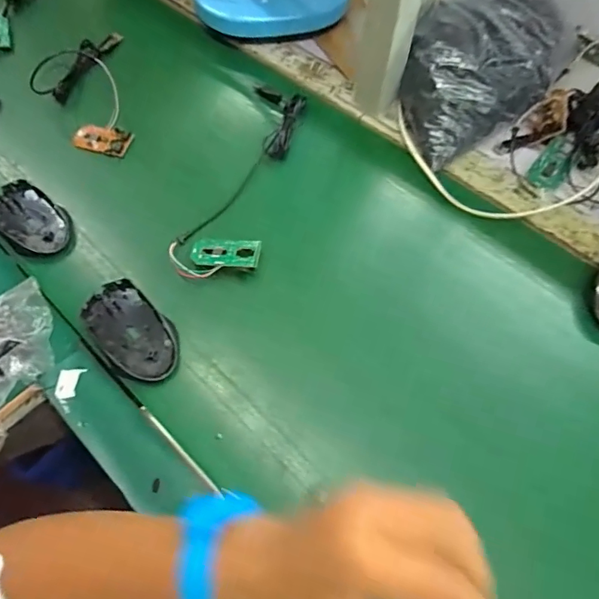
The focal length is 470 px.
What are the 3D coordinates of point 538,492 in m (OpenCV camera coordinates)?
(0.278, 0.226, 0.560)

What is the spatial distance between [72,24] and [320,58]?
0.462m

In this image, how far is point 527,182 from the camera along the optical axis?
524mm

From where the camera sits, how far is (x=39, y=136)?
58.3 centimetres

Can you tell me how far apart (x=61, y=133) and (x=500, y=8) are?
540mm

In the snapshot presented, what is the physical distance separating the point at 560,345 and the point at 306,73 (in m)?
0.467

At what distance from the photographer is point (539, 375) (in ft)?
1.990

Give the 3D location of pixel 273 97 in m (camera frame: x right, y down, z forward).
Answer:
(-0.034, -0.253, 0.590)

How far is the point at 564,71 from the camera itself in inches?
23.18

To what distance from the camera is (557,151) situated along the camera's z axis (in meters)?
0.537

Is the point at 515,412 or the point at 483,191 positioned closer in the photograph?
the point at 483,191

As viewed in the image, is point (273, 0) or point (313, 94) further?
point (273, 0)

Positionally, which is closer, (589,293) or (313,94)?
(589,293)

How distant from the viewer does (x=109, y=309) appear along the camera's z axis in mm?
443

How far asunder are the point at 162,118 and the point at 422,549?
0.638 m

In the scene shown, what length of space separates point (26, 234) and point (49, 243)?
0.028m

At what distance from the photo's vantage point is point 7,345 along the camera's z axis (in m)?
0.408

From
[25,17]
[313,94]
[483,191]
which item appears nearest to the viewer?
[483,191]

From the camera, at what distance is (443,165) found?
0.537 m

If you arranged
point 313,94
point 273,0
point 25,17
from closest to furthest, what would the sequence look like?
point 313,94 → point 273,0 → point 25,17

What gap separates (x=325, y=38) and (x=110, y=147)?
33.0 centimetres

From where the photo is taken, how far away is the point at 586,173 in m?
0.536

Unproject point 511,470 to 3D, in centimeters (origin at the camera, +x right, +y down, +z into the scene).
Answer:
(26.3, 21.4, 59.7)
